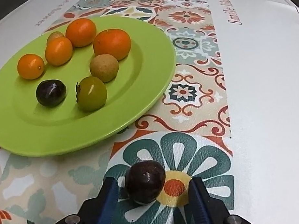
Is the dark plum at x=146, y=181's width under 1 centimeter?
no

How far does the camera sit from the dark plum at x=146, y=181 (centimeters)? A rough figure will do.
12 centimeters

